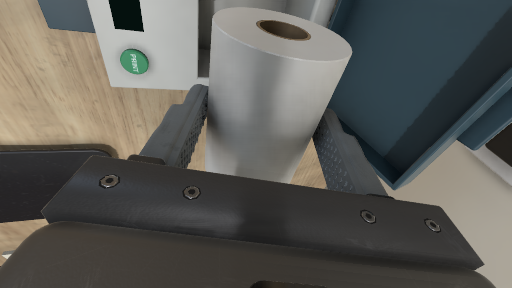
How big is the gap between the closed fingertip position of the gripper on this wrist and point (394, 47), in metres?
0.112

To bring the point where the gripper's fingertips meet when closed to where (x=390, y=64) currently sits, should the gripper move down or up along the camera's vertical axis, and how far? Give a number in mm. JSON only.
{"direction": "up", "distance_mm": 38}

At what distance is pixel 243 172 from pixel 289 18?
0.097 meters

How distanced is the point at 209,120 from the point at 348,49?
0.085 metres

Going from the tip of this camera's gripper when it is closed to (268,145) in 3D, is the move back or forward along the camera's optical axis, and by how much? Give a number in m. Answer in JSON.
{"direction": "back", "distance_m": 0.030}

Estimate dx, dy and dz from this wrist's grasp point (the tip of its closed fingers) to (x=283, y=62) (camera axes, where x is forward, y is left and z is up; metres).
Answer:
(-0.061, -0.006, 0.010)

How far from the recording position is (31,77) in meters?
0.250

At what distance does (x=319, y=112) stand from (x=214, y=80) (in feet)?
0.188

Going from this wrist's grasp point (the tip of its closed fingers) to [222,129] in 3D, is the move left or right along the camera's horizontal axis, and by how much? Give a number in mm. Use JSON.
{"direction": "left", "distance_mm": 23}

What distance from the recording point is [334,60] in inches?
3.77

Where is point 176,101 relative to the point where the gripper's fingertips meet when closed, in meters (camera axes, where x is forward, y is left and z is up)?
(0.160, 0.115, 0.036)

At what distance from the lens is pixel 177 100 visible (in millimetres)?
310

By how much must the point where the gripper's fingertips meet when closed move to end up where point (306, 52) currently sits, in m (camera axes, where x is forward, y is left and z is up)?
(-0.055, -0.017, 0.016)

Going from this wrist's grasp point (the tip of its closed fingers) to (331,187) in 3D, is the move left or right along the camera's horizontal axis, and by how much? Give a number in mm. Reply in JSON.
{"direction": "right", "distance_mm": 34}

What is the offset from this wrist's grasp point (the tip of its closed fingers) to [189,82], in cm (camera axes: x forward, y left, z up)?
(6.2, 6.8, 3.5)

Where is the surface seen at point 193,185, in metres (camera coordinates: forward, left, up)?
(0.061, 0.017, -0.011)

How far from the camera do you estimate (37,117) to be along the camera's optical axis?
0.931 ft

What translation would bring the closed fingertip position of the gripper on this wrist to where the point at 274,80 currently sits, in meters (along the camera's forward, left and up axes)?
(-0.055, -0.003, 0.004)

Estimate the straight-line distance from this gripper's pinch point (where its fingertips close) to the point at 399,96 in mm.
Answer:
108

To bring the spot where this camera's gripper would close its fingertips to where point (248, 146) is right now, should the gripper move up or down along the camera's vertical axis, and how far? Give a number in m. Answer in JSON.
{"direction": "down", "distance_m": 0.024}
